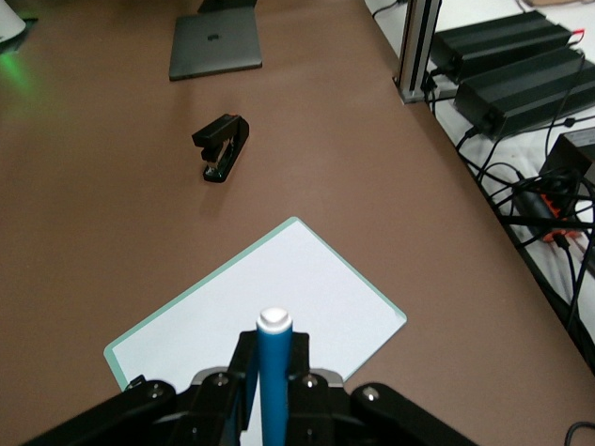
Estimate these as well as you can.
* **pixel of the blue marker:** (275, 376)
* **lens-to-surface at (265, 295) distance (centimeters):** 47.4
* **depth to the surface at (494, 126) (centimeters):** 61.0
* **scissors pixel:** No scissors visible
